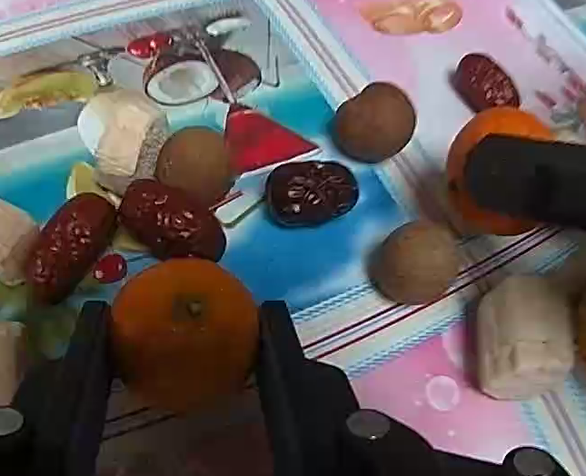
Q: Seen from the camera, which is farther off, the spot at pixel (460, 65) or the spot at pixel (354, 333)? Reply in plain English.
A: The spot at pixel (460, 65) is deeper.
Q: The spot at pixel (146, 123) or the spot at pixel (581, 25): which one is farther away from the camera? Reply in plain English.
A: The spot at pixel (581, 25) is further.
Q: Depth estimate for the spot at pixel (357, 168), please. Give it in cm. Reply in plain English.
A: Its depth is about 17.5 cm.
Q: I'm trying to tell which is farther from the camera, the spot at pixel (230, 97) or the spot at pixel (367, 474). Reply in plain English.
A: It's the spot at pixel (230, 97).
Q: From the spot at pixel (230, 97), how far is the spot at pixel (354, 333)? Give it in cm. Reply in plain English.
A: I'd say 8.8 cm.
